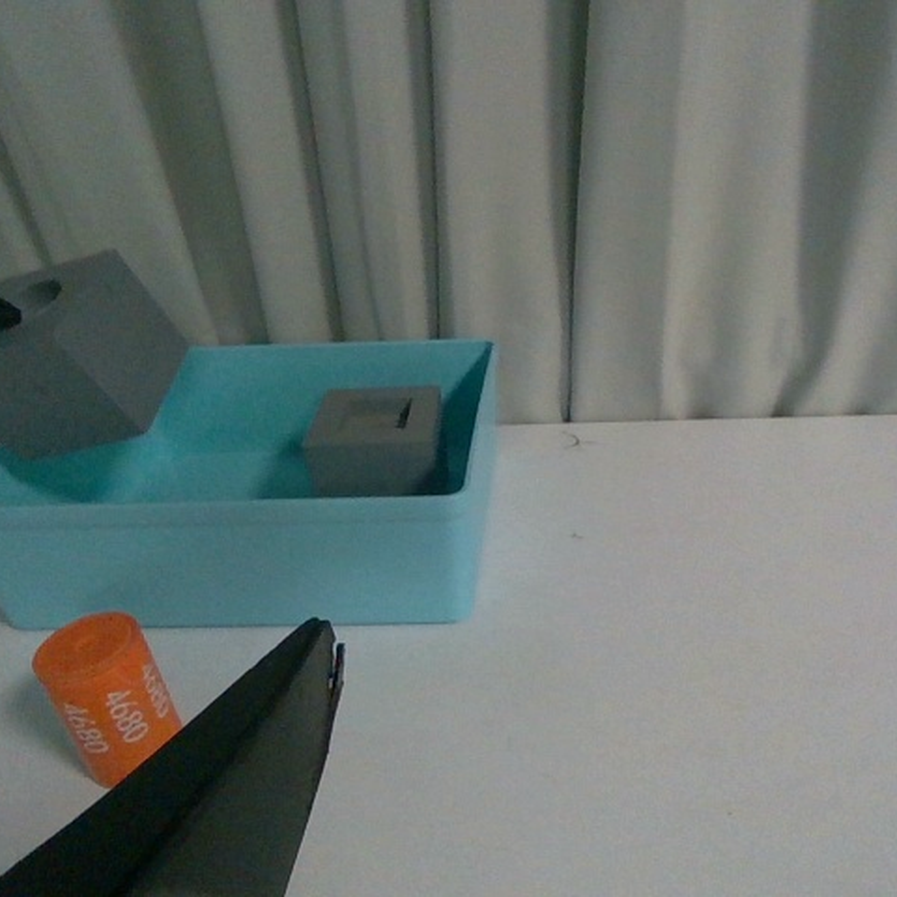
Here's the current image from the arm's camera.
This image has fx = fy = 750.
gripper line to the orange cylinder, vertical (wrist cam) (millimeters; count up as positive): -186
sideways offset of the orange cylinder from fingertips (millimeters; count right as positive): -214
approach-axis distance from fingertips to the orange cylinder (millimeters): 168
